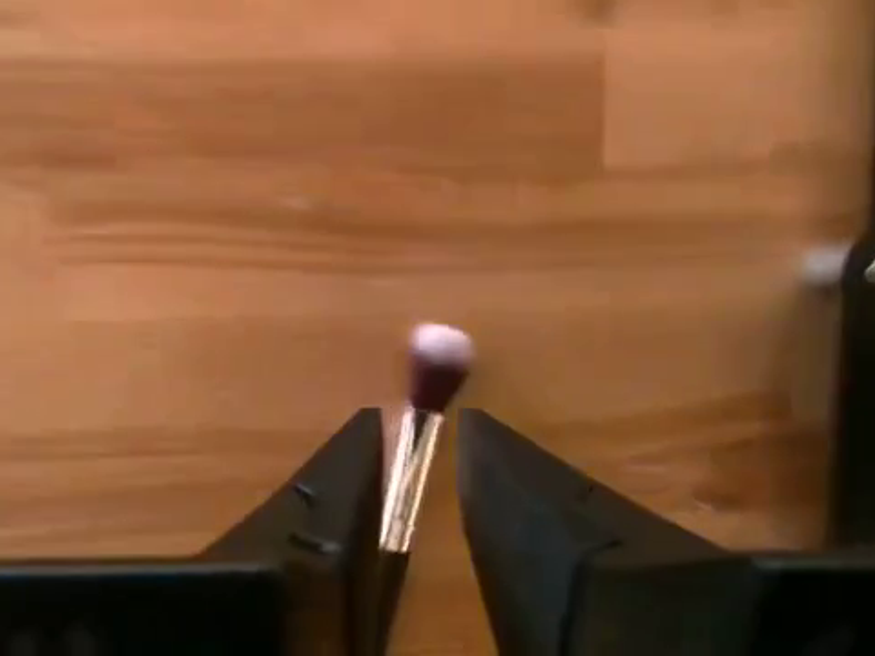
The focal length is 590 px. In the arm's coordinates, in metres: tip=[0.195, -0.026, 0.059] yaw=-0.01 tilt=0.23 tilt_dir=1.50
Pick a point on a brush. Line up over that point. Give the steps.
Brush: pixel (420, 438)
Spot straight below the gripper: (403, 357)
Gap right in the picture ≈ 0.005 m
Gap up in the picture ≈ -0.025 m
Picture right, in the arm's axes = (cos(yaw), sin(yaw)) = (cos(-0.01), sin(-0.01)) = (1.000, -0.010)
Picture up, in the arm's axes = (-sin(yaw), cos(yaw)) = (0.010, 1.000)
Move = gap right × picture right + gap up × picture up = 0.005 × (1.000, -0.010) + (-0.025) × (0.010, 1.000) = (0.005, -0.025) m
Target = tip + move = (0.195, -0.026) + (0.005, -0.025) = (0.200, -0.051) m
Length of the move = √(0.005² + (-0.025)²) = 0.025 m
Already lined up (within 0.02 m)? 0.025 ≥ 0.02, so no
